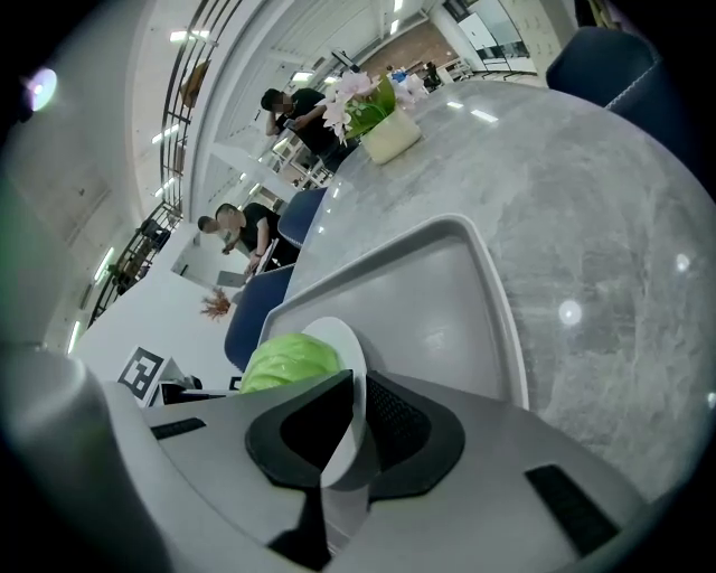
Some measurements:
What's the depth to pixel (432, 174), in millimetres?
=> about 197mm
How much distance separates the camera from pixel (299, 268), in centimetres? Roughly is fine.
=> about 42cm
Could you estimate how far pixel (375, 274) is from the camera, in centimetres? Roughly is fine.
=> about 18cm
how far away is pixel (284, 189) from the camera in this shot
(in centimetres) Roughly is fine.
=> about 239cm
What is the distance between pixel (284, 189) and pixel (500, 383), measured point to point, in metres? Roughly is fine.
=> about 3.15m
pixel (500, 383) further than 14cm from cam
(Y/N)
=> N
